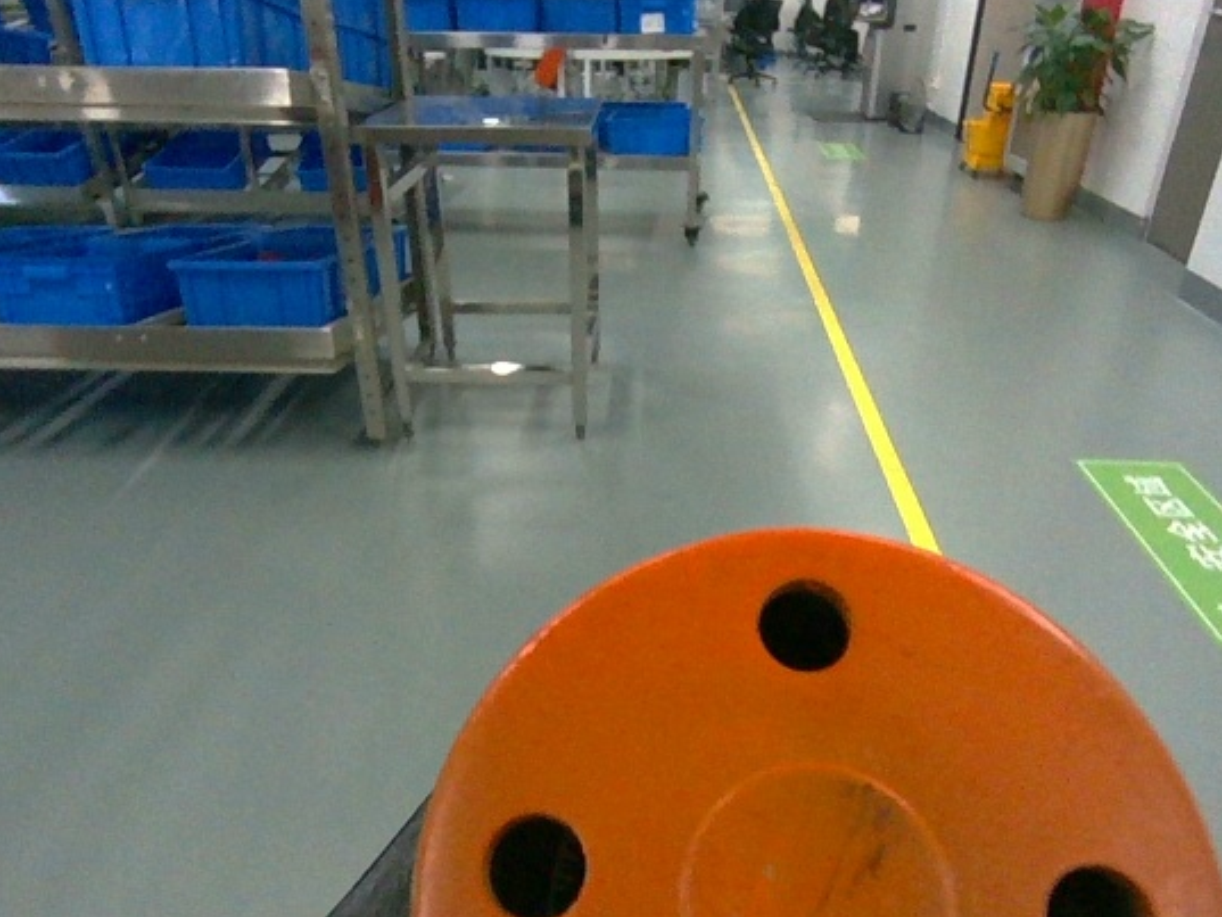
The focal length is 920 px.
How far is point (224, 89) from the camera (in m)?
1.86
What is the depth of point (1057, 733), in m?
0.07
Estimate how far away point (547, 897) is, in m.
0.08
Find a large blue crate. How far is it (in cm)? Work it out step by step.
Location: (276, 281)
Opposite edges: (184, 296), (338, 270)
Size in the image = sqrt((338 - 184)**2 + (296 - 270)**2) = 156 px
Physical size ~ 35.9 cm
Depth = focal length * physical size / size in the image = 920 * 35.9 / 156 = 211.7 cm
